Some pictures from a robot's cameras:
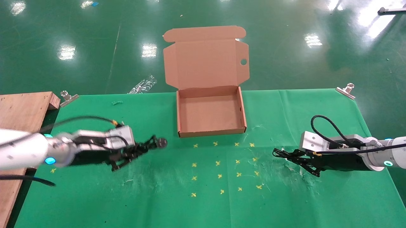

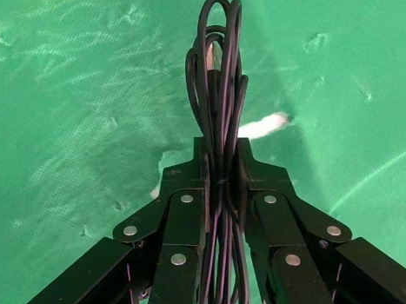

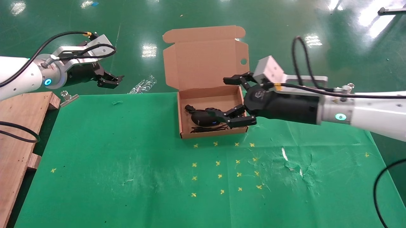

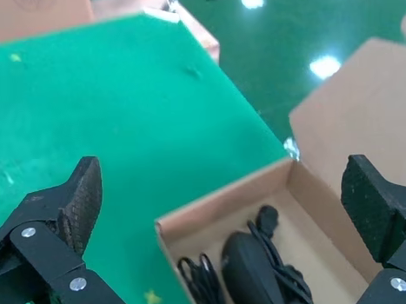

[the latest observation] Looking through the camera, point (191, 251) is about 416 millimetres away.
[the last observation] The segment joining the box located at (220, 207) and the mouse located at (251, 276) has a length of 96 millimetres.
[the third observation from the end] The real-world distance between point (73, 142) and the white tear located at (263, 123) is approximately 96 millimetres.
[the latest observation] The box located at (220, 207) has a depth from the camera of 419 millimetres.
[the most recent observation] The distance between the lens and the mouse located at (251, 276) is 342 millimetres.
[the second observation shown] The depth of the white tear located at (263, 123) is 196 millimetres.
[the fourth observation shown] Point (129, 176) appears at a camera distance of 484 millimetres.
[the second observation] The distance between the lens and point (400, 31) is 205 millimetres.
